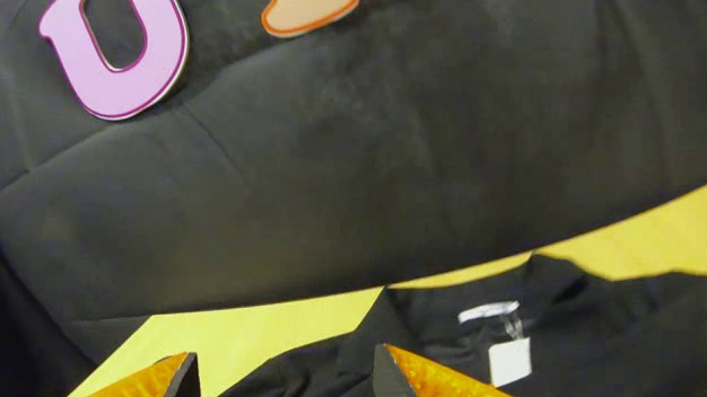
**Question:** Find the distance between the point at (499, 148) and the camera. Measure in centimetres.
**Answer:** It's roughly 40.8 cm from the lens.

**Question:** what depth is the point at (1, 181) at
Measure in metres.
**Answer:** About 0.470 m from the camera.

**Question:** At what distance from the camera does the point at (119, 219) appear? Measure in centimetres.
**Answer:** Somewhere near 51.6 cm.

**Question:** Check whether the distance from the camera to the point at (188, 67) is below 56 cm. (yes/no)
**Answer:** Yes

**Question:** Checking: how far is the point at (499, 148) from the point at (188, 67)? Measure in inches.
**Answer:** About 15.6 in.

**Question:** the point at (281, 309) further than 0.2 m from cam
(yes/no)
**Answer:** Yes

